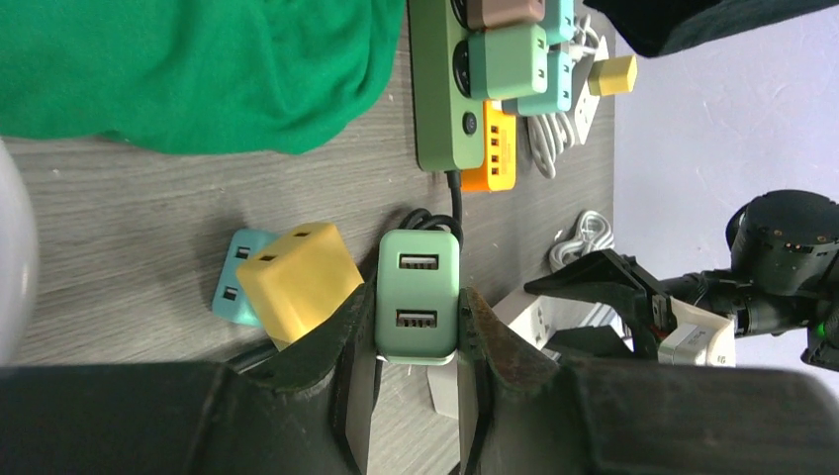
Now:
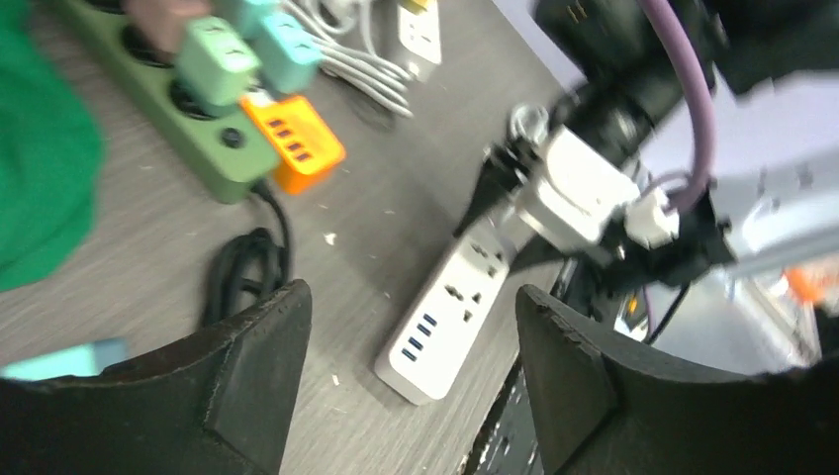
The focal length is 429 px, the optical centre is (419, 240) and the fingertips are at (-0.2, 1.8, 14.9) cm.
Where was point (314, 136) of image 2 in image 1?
[506, 156]
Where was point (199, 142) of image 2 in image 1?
[451, 112]
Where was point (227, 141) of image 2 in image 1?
[465, 123]
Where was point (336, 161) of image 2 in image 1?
[506, 188]
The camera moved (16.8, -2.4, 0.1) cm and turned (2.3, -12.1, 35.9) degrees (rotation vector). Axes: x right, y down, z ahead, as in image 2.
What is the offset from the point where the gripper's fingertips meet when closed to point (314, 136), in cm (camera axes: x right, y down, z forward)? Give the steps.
Same point in image 1: (506, 156)
Lens distortion: small
Corrected for the turn = (506, 156) rotated by (-2.3, 12.1, -35.9) degrees = (533, 104)
Disparity in x = 533 - 314 = 219 px
Pixels from centre = 533 - 419 = 114 px
Depth = (focal length * move right - pixels from centre * move ahead) / disparity = (429 * 16.8 - 114 * 0.1) / 219 = (7207.2 - 11.4) / 219 = 7195.8 / 219 = 32.9 cm
Right of the camera = (x - centre x) * depth / focal length = (314 - 419) * 32.9 / 429 = -8.1 cm
Down from the camera = (y - centre y) * depth / focal length = (136 - 240) * 32.9 / 429 = -8.0 cm
Offset = (right, down, depth) - fingertips = (-8.1, -8.0, 32.9) - (-0.2, 1.8, 14.9) = (-7.9, -9.8, 18.0) cm
Between the fingers? no
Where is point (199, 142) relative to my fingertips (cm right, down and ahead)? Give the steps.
Same point in image 1: (451, 112)
Lens distortion: small
Corrected for the turn = (451, 112) rotated by (-2.3, 12.1, -35.9) degrees = (460, 105)
Disparity in x = 460 - 199 = 261 px
Pixels from centre = 460 - 419 = 41 px
Depth = (focal length * move right - pixels from centre * move ahead) / disparity = (429 * 16.8 - 41 * 0.1) / 261 = (7207.2 - 4.1) / 261 = 7203.1 / 261 = 27.6 cm
Right of the camera = (x - centre x) * depth / focal length = (199 - 419) * 27.6 / 429 = -14.2 cm
Down from the camera = (y - centre y) * depth / focal length = (142 - 240) * 27.6 / 429 = -6.3 cm
Offset = (right, down, depth) - fingertips = (-14.2, -6.3, 27.6) - (-0.2, 1.8, 14.9) = (-14.0, -8.1, 12.7) cm
Between the fingers? no
